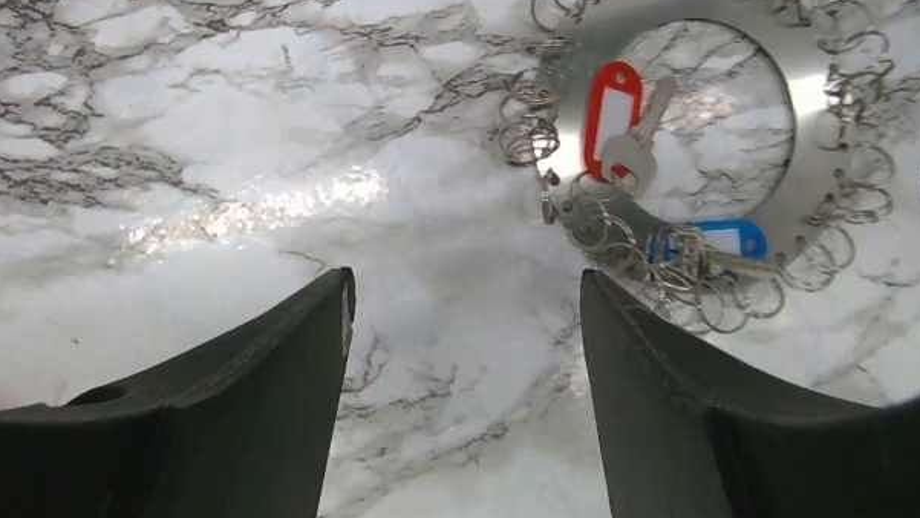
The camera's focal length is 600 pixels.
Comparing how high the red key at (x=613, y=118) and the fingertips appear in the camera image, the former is higher.
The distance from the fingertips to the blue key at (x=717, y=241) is 14.0 cm.
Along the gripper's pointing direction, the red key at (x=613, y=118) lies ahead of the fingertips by 10.1 cm.
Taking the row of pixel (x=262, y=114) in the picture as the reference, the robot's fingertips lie below it.
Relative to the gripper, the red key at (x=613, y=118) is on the right.
